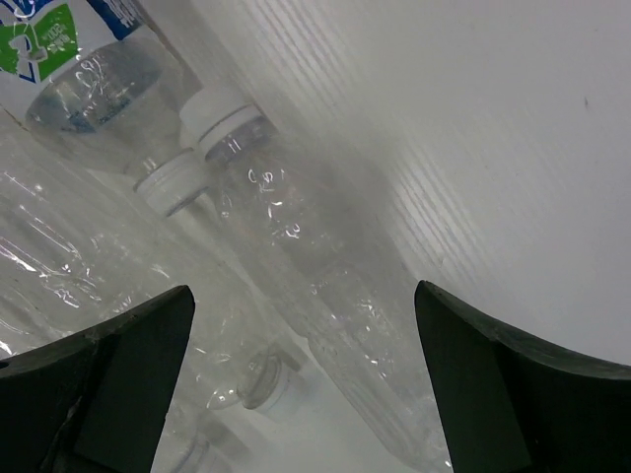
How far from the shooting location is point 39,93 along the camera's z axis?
14.1 centimetres

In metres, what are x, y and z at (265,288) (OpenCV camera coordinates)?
(-0.030, 0.028, 0.225)

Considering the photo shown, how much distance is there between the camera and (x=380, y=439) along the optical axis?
25.3 cm

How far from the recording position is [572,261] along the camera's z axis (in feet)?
0.695

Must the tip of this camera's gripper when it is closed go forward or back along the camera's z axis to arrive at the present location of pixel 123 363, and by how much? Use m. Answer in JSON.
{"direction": "back", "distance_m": 0.054}

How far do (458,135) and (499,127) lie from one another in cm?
2.0

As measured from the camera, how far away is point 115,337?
92 mm

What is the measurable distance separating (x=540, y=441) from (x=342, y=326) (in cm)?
16.7

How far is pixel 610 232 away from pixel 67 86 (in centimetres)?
26.2

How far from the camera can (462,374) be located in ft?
0.326

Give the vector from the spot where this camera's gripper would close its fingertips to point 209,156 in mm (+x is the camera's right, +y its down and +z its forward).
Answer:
(-41, -55, 18)

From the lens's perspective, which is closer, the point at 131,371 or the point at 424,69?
the point at 131,371

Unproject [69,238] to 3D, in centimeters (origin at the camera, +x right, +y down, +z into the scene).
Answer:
(-14.3, 0.0, 22.3)

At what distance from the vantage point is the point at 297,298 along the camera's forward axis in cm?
22.7

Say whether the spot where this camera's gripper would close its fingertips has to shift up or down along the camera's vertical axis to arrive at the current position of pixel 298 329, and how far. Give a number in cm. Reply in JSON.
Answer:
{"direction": "down", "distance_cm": 3.5}

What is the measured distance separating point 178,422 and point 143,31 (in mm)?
222

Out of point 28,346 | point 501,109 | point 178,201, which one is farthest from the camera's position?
point 28,346

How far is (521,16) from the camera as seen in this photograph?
0.180 m

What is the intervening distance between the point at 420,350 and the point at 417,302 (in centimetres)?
10.1

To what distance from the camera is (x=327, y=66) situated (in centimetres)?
19.0

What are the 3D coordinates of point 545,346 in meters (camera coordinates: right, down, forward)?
(0.049, 0.023, 0.084)

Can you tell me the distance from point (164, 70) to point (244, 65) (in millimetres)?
45

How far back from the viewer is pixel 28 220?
221mm

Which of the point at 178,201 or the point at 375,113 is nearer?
the point at 178,201

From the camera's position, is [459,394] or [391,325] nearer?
[459,394]

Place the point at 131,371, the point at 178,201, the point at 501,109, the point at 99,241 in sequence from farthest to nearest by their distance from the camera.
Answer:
the point at 99,241
the point at 501,109
the point at 178,201
the point at 131,371

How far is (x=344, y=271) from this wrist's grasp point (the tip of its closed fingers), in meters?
0.074
